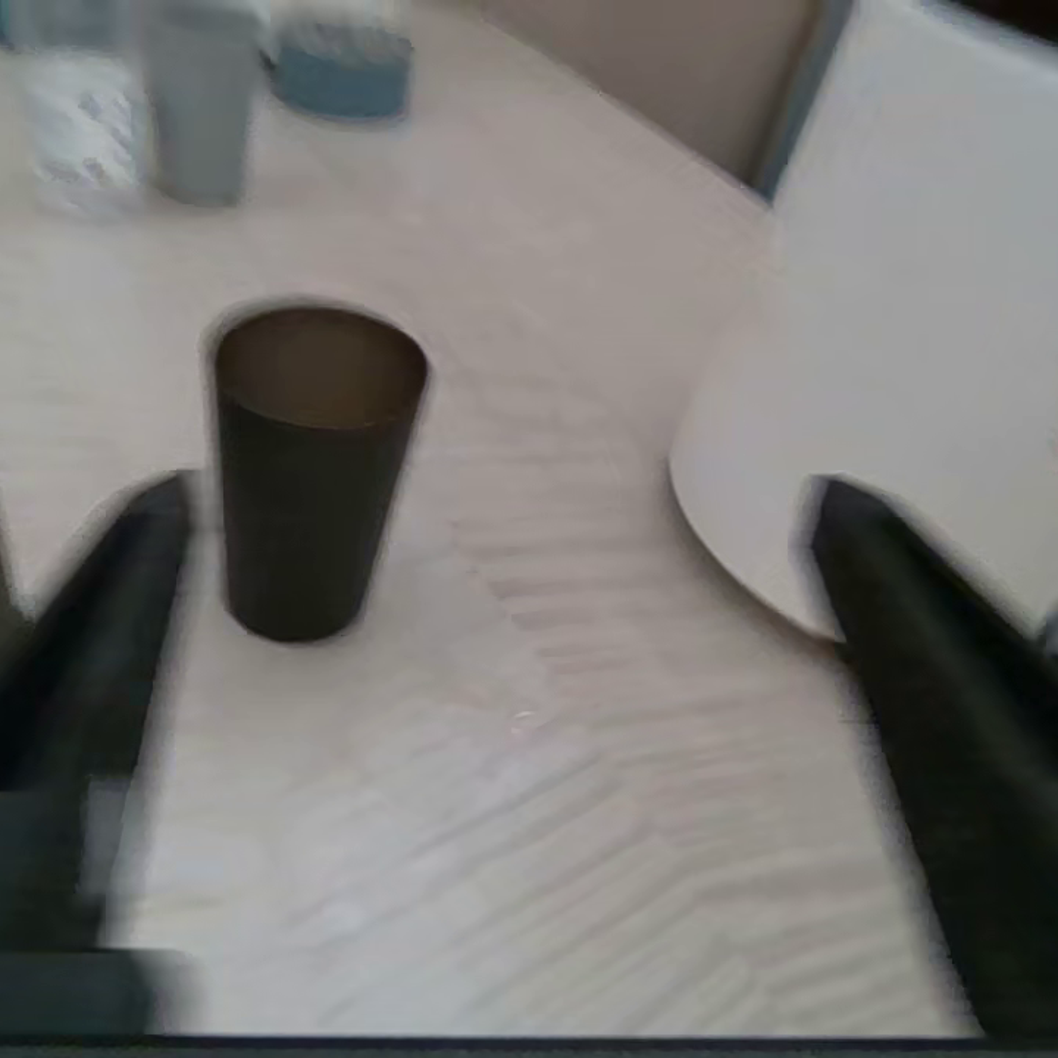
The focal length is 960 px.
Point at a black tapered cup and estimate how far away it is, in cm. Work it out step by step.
Pixel: (324, 372)
Edges: (320, 304), (320, 638)
Apparent span = 638 - 304 = 334 px
Physical span: about 12.6 cm
Depth = focal length * physical span / apparent span = 960 * 12.6 / 334 = 36.2 cm
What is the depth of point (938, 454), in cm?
34.1
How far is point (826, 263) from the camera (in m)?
0.354
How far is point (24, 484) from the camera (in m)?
0.421
